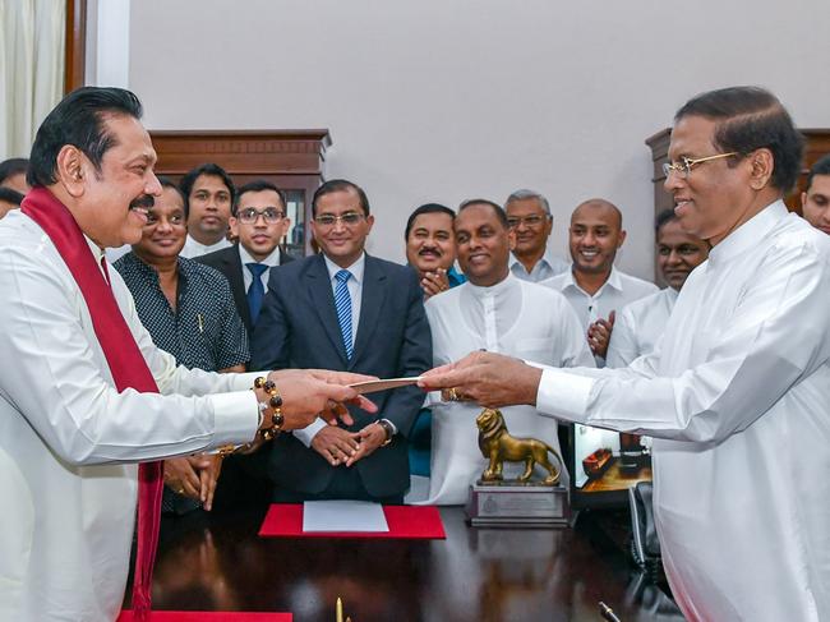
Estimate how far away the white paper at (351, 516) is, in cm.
269.7
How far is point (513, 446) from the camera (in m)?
2.81
